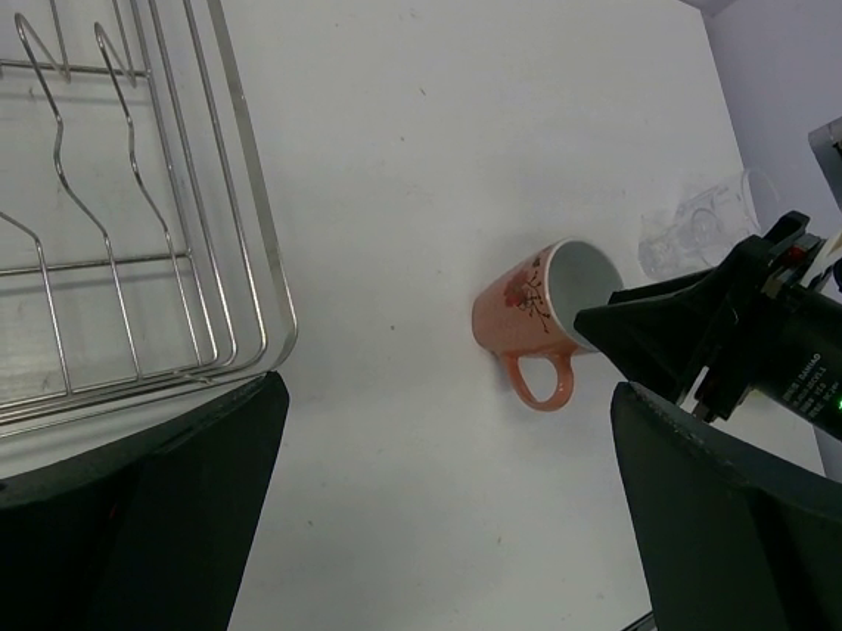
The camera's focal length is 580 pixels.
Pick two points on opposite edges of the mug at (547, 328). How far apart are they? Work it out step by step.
Real size: about 11.1 cm
Edges: (503, 364), (619, 273)
Size in the image = sqrt((619 - 503)^2 + (364 - 273)^2) = 147 px
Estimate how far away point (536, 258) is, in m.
0.395
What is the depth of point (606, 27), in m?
0.670
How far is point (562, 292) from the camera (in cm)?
43.3
